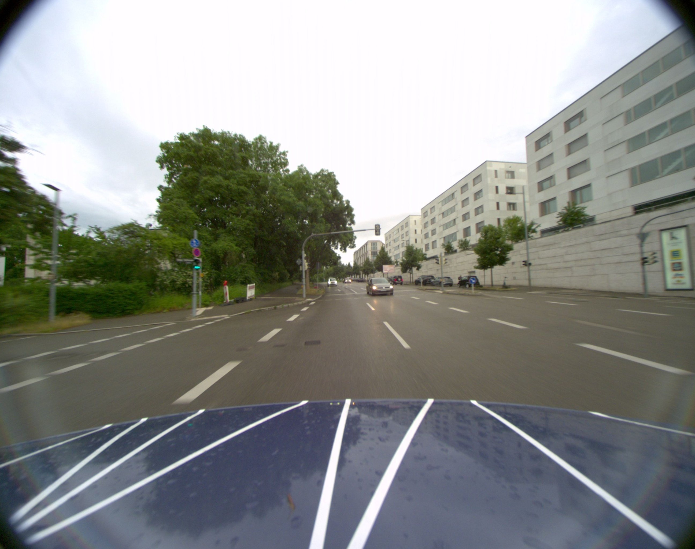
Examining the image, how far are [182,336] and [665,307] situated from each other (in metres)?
19.7

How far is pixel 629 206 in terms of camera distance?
2409 cm

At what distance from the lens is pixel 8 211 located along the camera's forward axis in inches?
362

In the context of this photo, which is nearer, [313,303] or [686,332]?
[686,332]

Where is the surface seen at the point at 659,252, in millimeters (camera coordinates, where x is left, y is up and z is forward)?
(-23672, 1875, 18621)

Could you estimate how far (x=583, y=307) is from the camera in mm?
10854

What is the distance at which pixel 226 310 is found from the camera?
44.5 ft

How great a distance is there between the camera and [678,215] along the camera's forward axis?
57.7ft

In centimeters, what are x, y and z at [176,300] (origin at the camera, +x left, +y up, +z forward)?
(1007, -137, 1424)

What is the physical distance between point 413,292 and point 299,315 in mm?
13482

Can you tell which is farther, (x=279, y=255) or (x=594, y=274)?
(x=279, y=255)

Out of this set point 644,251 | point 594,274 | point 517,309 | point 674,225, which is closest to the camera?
point 517,309

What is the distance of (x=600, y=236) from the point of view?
22.4 m

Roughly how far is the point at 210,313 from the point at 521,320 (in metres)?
14.5

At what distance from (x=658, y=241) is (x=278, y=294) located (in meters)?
31.0

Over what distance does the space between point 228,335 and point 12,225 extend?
9.52 m

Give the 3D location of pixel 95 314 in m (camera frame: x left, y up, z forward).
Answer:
(13.34, -1.93, 12.83)

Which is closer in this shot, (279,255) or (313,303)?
(313,303)

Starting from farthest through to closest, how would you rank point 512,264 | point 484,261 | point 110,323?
point 512,264, point 484,261, point 110,323

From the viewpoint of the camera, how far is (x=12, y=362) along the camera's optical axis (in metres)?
5.63

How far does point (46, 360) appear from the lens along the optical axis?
5685 millimetres

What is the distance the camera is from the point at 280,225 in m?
26.2

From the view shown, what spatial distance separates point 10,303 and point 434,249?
2497 inches
